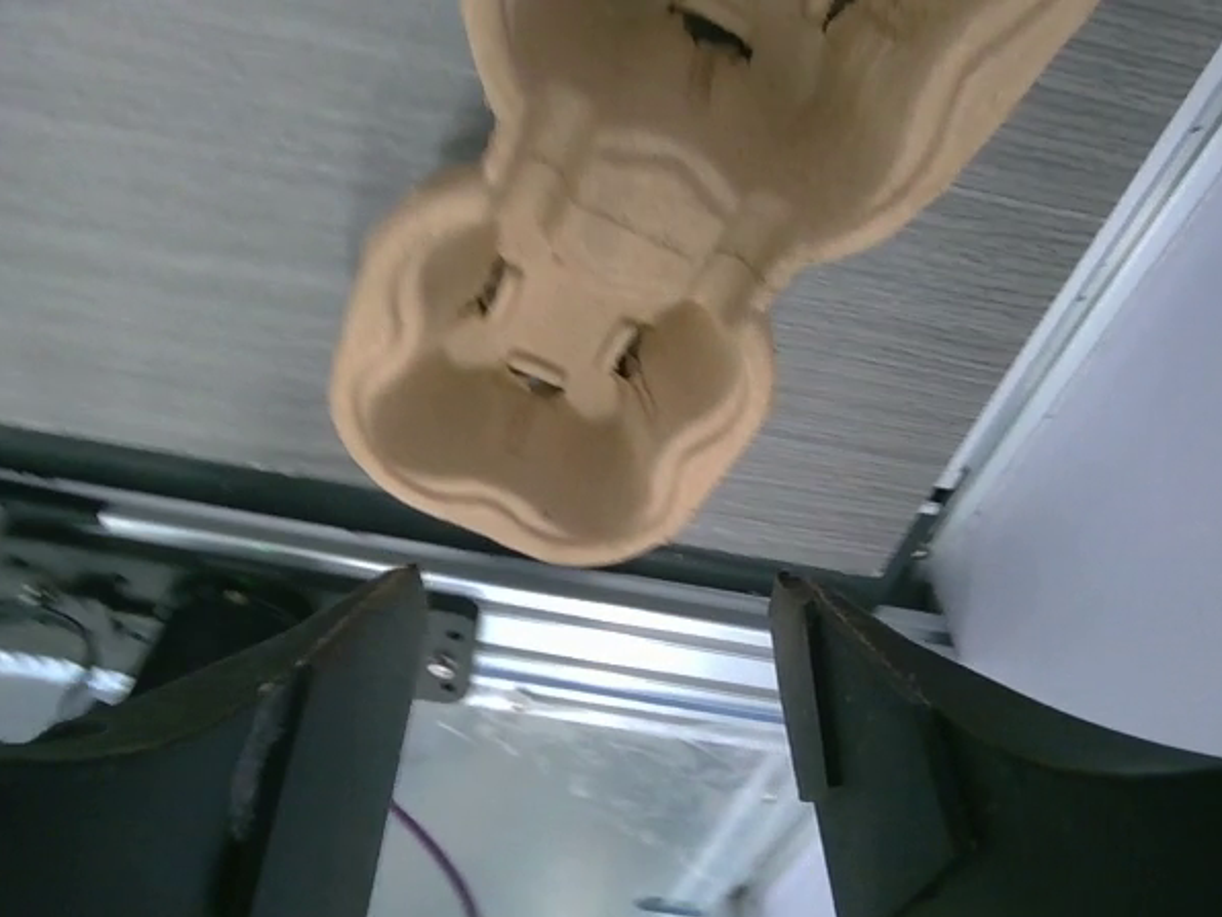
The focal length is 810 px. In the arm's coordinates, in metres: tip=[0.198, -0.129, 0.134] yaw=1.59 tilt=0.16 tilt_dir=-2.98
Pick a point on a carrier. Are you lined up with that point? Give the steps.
Carrier: at (550, 349)
Where the gripper would land: (616, 304)
Error right in the picture ≈ -0.020 m
Error up in the picture ≈ -0.017 m
Picture right, in the arm's axes = (cos(yaw), sin(yaw)) = (cos(1.59), sin(1.59)) = (-0.019, 1.000)
Picture up, in the arm's axes = (-sin(yaw), cos(yaw)) = (-1.000, -0.019)
Move = error right × picture right + error up × picture up = -0.020 × (-0.019, 1.000) + (-0.017) × (-1.000, -0.019) = (0.017, -0.020) m
Goal = tip + move = (0.198, -0.129) + (0.017, -0.020) = (0.215, -0.149) m
Length of the move = √(0.017² + (-0.020)²) = 0.026 m
Lined up (within 0.02 m)? 0.026 ≥ 0.02, so no
